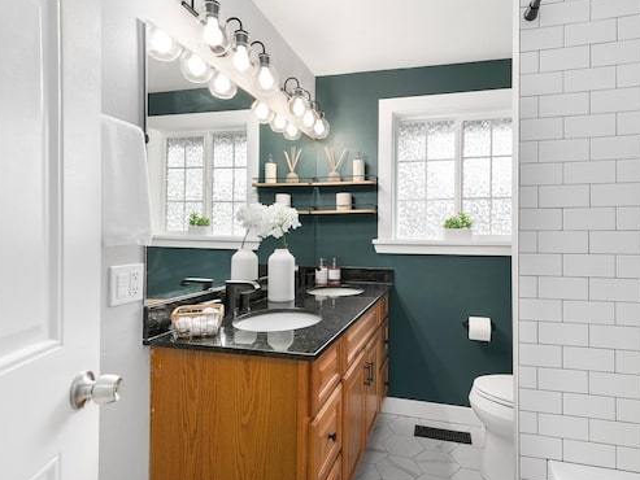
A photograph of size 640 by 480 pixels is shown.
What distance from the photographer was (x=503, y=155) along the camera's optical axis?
2.59 m

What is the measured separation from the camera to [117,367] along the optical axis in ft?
4.04

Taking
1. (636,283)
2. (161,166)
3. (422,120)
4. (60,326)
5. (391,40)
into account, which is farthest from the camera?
(422,120)

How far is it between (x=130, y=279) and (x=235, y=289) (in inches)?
21.8

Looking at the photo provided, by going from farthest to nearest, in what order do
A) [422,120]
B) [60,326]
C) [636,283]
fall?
[422,120] → [636,283] → [60,326]

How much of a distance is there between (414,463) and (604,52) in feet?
6.80

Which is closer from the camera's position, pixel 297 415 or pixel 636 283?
pixel 636 283

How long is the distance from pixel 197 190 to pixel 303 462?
1145 millimetres

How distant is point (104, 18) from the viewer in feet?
3.81

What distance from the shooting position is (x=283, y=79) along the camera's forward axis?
7.94 feet

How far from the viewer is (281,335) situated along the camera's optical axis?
1.43 metres

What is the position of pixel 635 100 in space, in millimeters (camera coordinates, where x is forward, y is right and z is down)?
(880, 801, -354)

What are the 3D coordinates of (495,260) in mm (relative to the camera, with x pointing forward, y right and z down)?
(2522, 1220, 139)

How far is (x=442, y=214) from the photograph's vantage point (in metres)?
2.75

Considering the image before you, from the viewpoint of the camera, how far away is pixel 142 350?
4.39 ft

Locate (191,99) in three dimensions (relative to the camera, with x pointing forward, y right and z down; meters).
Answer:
(1.59, -0.52, -0.58)

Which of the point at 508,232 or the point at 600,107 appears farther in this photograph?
the point at 508,232

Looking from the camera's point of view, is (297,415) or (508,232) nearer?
(297,415)

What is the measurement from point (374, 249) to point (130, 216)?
189 cm

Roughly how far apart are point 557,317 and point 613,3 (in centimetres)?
83

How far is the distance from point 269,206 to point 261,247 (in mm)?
250

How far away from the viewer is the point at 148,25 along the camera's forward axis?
133 centimetres

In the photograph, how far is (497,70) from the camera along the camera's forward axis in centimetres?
252
